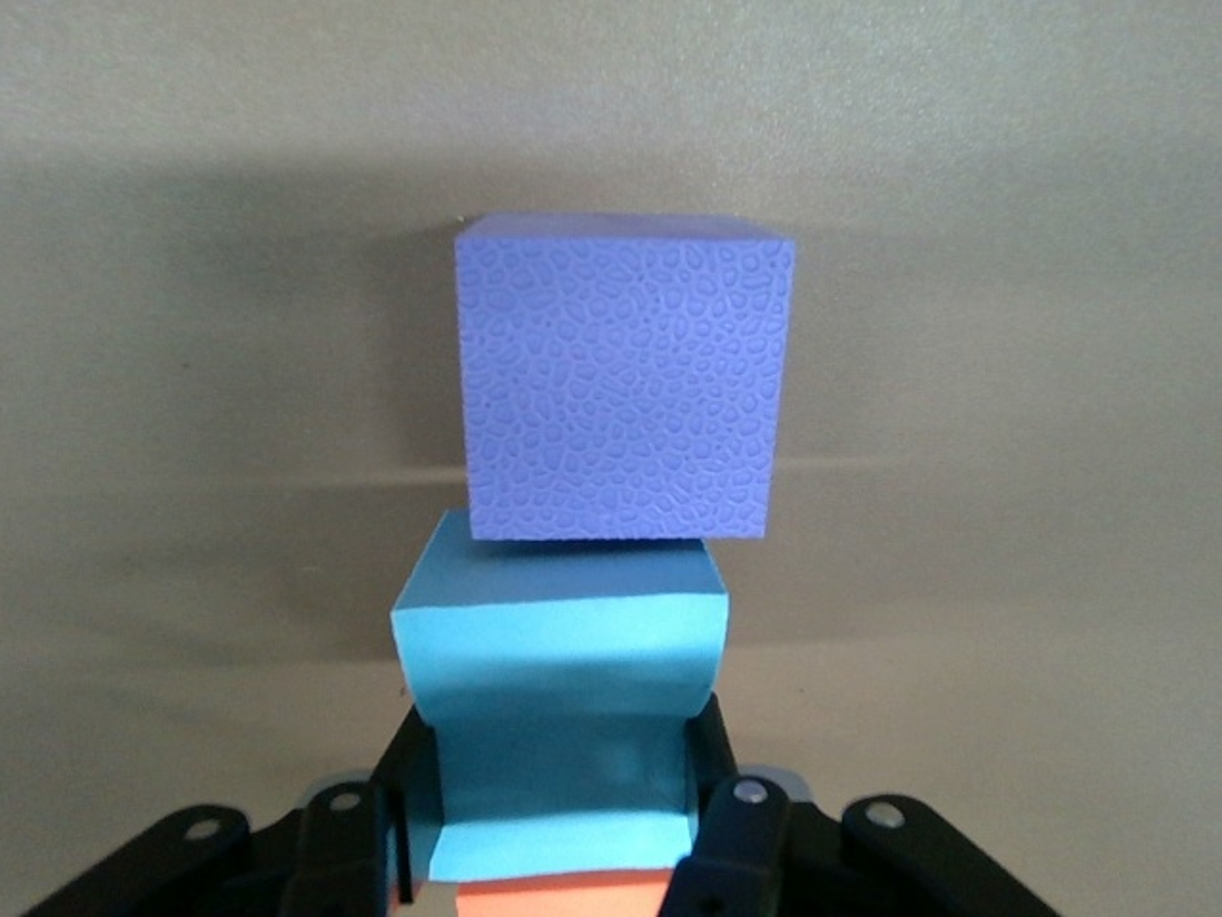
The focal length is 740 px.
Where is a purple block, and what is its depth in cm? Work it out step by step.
Location: (621, 335)
Opposite edges: (463, 377), (779, 377)
Apparent size = 779 - 463 = 316 px
Real size: about 5.6 cm
Distance = focal length * real size / apparent size = 740 * 5.6 / 316 = 13.1 cm
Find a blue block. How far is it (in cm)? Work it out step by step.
Location: (562, 660)
Opposite edges: (413, 691), (682, 724)
Apparent size = sqrt((682 - 413)^2 + (724 - 691)^2) = 271 px
Real size: about 5.1 cm
Distance = focal length * real size / apparent size = 740 * 5.1 / 271 = 13.9 cm
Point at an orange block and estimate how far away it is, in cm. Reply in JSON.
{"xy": [638, 889], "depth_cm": 20.1}
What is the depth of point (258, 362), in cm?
19.8
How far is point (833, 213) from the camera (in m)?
0.189
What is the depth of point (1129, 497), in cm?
22.6
